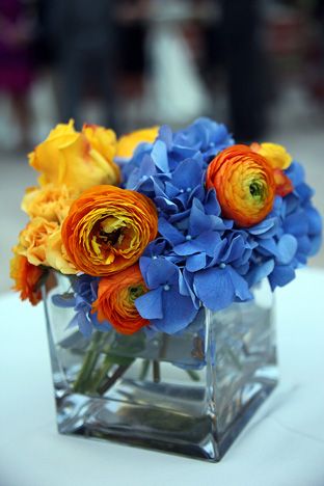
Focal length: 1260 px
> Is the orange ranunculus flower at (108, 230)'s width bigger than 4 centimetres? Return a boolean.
True
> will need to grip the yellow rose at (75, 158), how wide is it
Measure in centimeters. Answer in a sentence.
In reality, the yellow rose at (75, 158) is 5.3 centimetres wide.
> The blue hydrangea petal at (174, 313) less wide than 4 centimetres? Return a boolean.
True
